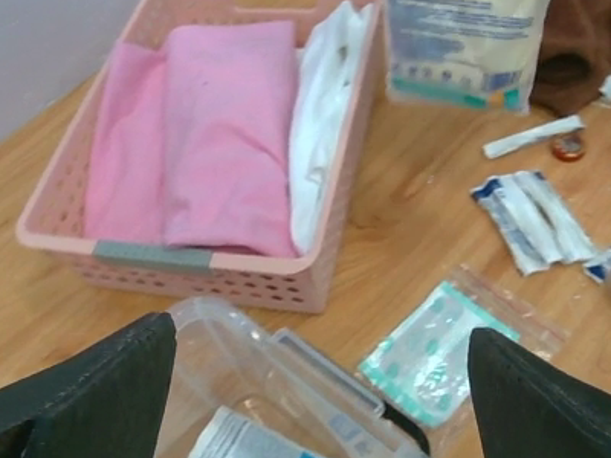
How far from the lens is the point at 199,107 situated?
0.43m

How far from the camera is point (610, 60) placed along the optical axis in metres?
0.50

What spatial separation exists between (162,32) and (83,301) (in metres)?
0.25

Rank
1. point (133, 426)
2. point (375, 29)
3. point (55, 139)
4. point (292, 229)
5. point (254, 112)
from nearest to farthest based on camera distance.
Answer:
1. point (133, 426)
2. point (292, 229)
3. point (254, 112)
4. point (375, 29)
5. point (55, 139)

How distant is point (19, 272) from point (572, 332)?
0.42 m

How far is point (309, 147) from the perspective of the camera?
0.40 m

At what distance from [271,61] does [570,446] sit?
425 millimetres

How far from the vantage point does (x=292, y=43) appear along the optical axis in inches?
19.81

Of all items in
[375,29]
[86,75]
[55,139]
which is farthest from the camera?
[86,75]

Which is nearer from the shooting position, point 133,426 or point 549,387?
point 549,387

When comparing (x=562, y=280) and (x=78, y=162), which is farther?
(x=78, y=162)

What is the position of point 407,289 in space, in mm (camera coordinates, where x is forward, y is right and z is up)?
(422, 72, -43)

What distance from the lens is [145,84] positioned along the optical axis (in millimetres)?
495

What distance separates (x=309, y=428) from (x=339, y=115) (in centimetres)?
21.0

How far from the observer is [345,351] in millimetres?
402

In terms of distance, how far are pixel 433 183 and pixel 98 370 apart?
39.7 cm

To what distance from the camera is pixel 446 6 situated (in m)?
0.31

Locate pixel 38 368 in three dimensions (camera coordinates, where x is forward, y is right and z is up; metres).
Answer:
(0.433, -0.194, -0.102)

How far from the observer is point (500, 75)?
32.0 centimetres

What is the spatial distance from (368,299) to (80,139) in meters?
0.25

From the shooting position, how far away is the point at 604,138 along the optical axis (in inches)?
18.50

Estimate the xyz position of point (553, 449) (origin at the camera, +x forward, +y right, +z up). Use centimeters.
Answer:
(9.0, 3.9, -3.5)
